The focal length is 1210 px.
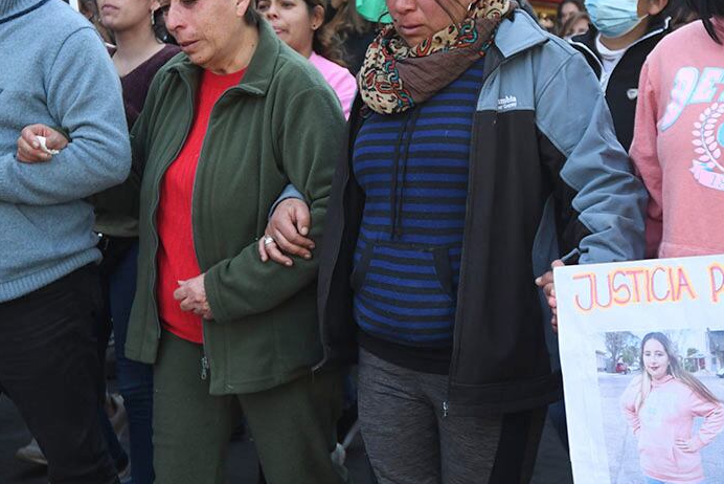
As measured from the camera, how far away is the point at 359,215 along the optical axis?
3433 mm

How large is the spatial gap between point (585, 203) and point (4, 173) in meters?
1.65

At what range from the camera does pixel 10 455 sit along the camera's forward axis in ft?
19.2

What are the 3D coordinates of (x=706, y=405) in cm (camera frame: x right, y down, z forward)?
(69, 33, 240)

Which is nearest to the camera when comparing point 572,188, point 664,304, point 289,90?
point 664,304

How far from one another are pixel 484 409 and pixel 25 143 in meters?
1.48

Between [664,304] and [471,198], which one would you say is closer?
[664,304]

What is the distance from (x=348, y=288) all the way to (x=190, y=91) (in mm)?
882

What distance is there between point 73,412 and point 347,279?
952mm

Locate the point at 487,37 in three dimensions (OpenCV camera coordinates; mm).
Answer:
(332, -543, 3192)

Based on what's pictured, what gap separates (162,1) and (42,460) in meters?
2.64

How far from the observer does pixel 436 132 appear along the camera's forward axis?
319 cm

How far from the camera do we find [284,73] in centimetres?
367

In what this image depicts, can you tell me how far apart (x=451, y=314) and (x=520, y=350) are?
7.9 inches

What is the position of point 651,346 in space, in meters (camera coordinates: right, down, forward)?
(0.59, 0.21, 2.45)

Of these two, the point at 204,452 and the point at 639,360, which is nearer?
the point at 639,360

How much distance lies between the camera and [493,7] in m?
3.24

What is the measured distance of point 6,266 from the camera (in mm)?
3522

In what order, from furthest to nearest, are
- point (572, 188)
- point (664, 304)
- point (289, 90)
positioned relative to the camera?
point (289, 90) → point (572, 188) → point (664, 304)

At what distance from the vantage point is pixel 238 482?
5.50 meters

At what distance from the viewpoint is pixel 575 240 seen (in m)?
2.97

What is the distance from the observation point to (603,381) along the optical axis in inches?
99.0

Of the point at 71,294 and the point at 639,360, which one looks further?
the point at 71,294
